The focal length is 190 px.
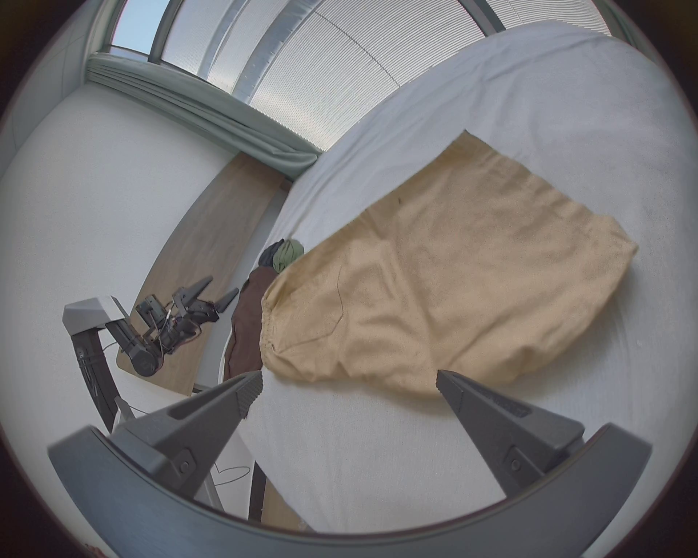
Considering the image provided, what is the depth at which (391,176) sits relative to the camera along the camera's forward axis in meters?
0.33

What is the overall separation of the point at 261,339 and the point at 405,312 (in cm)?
28.7

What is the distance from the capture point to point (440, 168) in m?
0.21

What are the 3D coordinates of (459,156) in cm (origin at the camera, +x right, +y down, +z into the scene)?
(14.1, -15.5, 19.0)

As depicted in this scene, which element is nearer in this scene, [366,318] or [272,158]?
[366,318]

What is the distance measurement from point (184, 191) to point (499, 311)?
138.2 cm

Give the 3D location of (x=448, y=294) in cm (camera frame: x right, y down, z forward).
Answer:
(9.4, 1.3, 16.2)

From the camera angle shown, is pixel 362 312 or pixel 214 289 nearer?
pixel 362 312

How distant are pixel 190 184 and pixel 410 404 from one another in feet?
4.57

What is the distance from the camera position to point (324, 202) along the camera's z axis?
21.46 inches

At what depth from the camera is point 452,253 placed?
0.17 metres

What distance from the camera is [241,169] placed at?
3.483 feet

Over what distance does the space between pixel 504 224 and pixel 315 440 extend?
324 mm

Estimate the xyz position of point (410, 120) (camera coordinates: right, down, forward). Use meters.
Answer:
(0.162, -0.411, 0.382)

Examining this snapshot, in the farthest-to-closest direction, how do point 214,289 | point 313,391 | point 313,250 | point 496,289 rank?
point 214,289 > point 313,250 > point 313,391 > point 496,289

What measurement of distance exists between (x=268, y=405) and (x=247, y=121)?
1439 mm

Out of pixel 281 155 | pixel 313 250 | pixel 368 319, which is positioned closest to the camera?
pixel 368 319

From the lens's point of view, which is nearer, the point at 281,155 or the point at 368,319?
the point at 368,319

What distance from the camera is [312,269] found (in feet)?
1.10

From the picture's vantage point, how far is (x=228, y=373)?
470 millimetres

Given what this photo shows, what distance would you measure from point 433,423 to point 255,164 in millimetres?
1562

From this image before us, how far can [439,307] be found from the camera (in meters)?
0.16

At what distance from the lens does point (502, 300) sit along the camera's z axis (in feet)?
0.40
